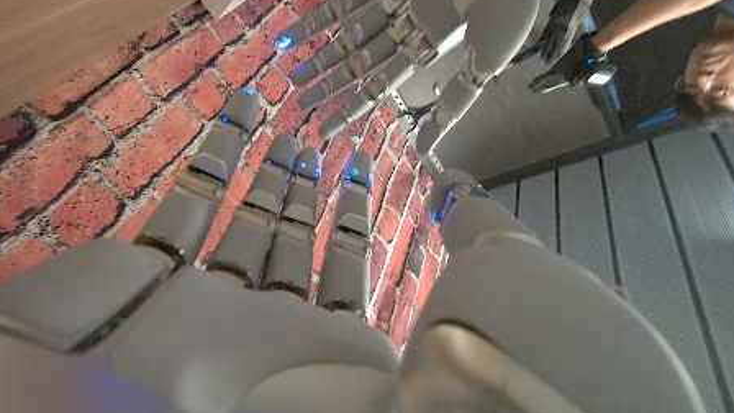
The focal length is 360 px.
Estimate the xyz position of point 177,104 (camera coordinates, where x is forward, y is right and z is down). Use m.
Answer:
(0.564, -0.314, -0.157)

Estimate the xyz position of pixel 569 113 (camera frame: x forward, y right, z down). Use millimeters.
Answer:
(2040, 1021, -442)

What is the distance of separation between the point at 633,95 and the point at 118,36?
2137 mm

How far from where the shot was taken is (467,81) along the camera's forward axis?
27.7 centimetres

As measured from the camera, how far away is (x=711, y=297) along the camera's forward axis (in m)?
1.399

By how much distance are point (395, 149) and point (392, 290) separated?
1.227ft

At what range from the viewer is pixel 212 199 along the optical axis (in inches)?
4.02

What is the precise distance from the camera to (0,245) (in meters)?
0.356

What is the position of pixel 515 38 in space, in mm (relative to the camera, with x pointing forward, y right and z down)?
(258, 96, -103)

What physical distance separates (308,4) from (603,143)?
6.013 feet

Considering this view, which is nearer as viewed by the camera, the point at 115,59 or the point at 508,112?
the point at 115,59

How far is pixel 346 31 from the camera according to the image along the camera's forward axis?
28.1cm

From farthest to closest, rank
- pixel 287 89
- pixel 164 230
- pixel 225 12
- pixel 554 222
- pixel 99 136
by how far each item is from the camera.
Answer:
pixel 554 222 → pixel 287 89 → pixel 225 12 → pixel 99 136 → pixel 164 230

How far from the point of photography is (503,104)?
6.819 feet

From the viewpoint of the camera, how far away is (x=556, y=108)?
203.8 cm

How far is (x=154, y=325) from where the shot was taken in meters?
0.056

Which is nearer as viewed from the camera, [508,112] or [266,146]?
[266,146]

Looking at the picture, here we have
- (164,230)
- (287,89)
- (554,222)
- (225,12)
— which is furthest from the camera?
(554,222)

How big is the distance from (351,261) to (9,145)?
50.1cm

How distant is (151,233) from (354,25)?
0.244m

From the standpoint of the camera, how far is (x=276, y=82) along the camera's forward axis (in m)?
0.755

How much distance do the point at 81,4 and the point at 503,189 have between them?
2.205 metres

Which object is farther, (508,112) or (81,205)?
(508,112)
